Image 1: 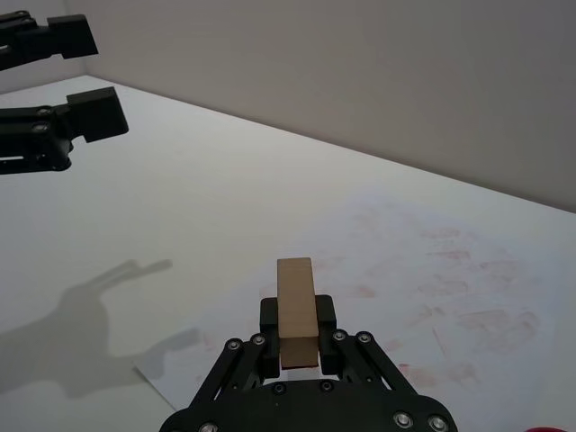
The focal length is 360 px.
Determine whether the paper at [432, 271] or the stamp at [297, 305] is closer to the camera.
the stamp
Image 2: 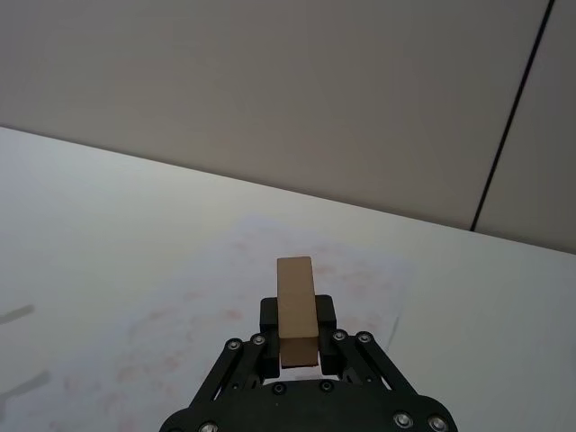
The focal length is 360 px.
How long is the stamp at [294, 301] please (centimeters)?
5.2 cm
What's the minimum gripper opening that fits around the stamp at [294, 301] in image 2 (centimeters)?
1.8 cm
